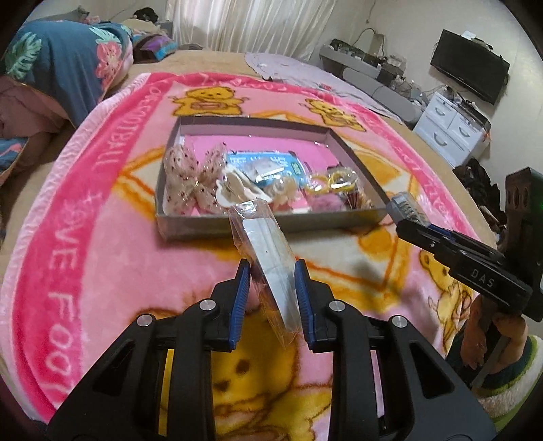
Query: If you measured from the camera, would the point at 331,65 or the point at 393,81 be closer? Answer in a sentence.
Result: Looking at the point at 331,65 and the point at 393,81, the camera sits closer to the point at 393,81.
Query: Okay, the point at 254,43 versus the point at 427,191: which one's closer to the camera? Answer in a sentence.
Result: Weighing the point at 254,43 against the point at 427,191 for camera distance, the nearer is the point at 427,191.
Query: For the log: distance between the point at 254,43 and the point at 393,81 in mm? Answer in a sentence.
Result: In the real scene, the point at 254,43 and the point at 393,81 are separated by 1692 mm, point to point.
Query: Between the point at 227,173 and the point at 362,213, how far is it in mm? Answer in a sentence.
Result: A string stretched from the point at 362,213 to the point at 227,173 would measure 171 mm.
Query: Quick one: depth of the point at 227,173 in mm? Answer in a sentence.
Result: Looking through the camera, the point at 227,173 is about 229 mm away.
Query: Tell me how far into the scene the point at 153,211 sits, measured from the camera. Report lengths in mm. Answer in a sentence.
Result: The estimated depth of the point at 153,211 from the camera is 217 mm.
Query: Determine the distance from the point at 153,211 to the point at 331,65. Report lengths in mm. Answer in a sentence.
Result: A straight line from the point at 153,211 to the point at 331,65 would be 3035 mm long.
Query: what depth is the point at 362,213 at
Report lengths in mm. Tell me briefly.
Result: The depth of the point at 362,213 is 245 mm.
